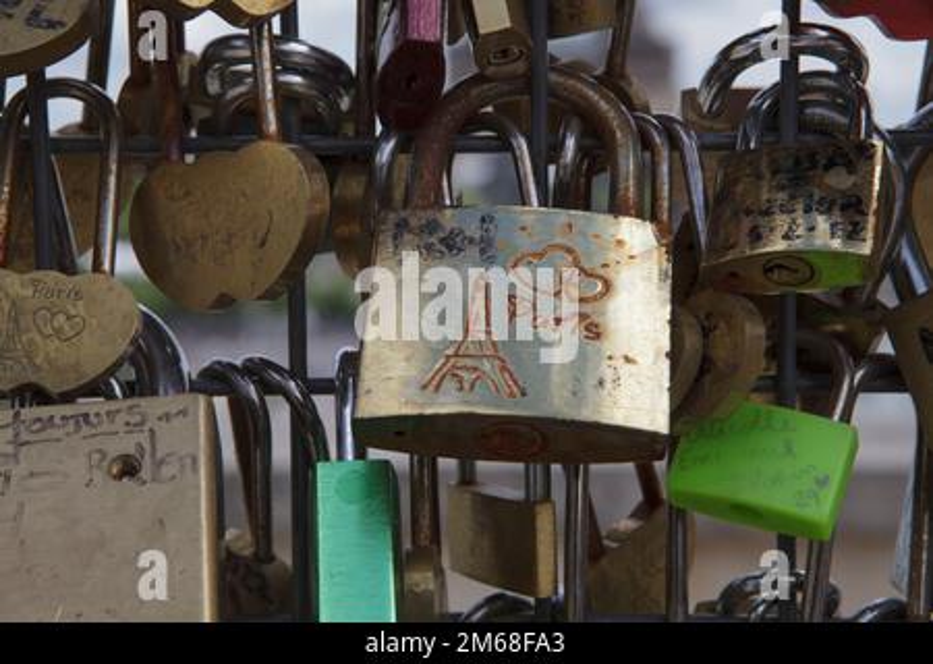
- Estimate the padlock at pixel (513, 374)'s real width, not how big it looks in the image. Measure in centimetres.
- about 5.6 centimetres
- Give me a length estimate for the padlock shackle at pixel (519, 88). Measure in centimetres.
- about 4.4 centimetres
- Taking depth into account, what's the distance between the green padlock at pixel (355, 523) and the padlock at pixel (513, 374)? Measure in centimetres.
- about 4.3 centimetres
